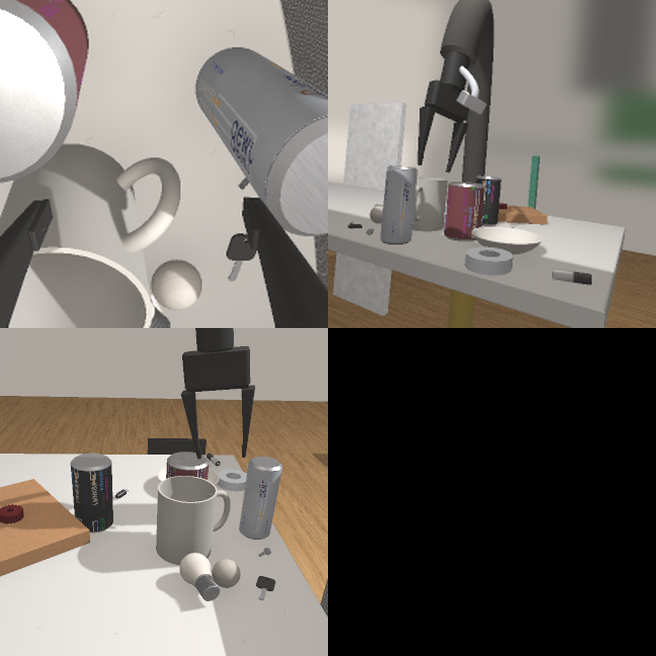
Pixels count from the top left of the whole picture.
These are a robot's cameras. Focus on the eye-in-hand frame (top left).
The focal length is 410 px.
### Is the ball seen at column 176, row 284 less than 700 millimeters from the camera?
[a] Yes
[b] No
[a] Yes

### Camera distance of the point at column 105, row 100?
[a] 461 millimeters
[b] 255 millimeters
[b] 255 millimeters

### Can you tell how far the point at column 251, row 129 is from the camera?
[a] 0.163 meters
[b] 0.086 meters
[a] 0.163 meters

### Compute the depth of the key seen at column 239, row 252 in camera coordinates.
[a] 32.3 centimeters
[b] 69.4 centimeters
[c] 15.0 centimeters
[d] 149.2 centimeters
[a] 32.3 centimeters

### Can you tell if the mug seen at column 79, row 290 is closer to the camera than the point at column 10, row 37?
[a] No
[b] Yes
[a] No

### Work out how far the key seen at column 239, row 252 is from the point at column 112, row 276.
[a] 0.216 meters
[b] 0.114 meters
[b] 0.114 meters

